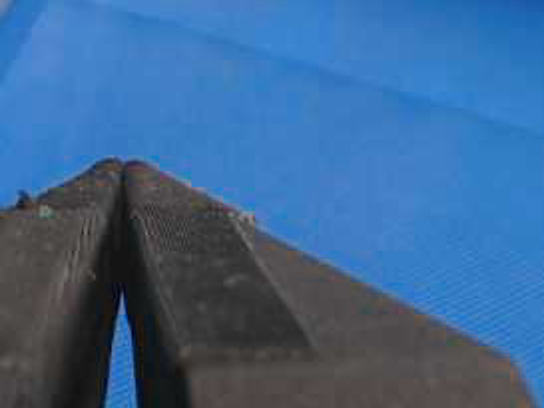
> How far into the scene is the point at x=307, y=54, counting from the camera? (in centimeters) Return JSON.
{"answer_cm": 29.7}
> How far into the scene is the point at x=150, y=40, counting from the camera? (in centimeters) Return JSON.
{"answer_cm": 28.9}
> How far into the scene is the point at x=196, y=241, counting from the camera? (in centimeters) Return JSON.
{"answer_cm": 11.2}
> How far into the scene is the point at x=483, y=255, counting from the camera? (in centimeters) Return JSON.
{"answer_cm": 27.1}
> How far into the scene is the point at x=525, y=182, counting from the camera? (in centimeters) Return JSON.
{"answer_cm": 28.5}
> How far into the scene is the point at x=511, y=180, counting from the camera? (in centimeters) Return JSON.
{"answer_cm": 28.5}
